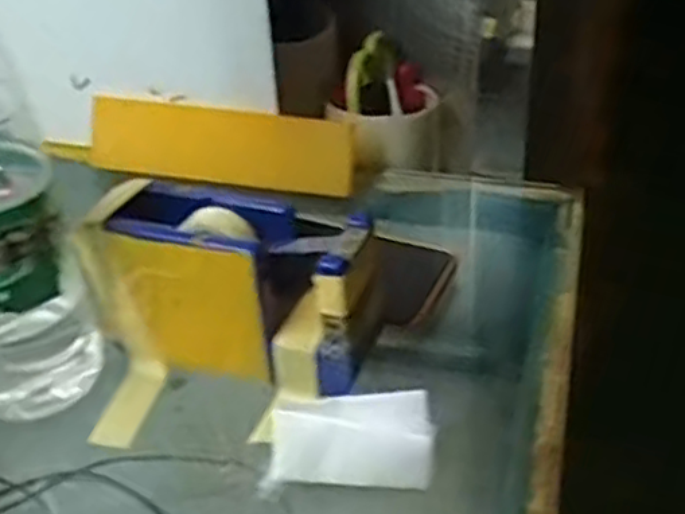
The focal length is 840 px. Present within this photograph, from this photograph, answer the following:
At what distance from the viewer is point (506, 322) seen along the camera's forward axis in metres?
0.660

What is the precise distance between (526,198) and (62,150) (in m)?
0.343

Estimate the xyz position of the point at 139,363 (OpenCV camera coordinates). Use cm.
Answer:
(-10.0, 5.3, 44.0)

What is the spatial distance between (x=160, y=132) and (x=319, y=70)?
0.125 m

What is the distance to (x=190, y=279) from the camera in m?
0.400

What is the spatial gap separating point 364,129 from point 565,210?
151 millimetres

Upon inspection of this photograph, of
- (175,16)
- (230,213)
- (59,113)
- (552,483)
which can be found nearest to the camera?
(552,483)

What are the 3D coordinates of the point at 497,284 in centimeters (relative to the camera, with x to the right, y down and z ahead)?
(11.8, 2.1, 63.1)

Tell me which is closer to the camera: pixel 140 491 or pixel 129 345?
pixel 129 345

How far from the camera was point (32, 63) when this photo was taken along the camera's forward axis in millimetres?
618

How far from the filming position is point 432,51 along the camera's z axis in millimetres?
637

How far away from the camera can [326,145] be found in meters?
0.581

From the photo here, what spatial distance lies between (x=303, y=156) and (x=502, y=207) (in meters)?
0.143

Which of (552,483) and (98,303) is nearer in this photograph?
(552,483)

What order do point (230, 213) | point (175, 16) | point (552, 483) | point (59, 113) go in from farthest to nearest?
point (59, 113) > point (175, 16) > point (230, 213) > point (552, 483)

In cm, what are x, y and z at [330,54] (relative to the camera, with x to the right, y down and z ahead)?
(-0.9, -15.4, 64.2)

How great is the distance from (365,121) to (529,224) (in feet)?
0.441

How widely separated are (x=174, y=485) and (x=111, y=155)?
0.788 feet

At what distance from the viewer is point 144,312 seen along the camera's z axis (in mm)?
420

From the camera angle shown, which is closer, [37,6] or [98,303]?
[98,303]

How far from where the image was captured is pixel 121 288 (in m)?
0.418

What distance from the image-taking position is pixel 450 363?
0.665m

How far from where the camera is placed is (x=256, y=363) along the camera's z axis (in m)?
0.416
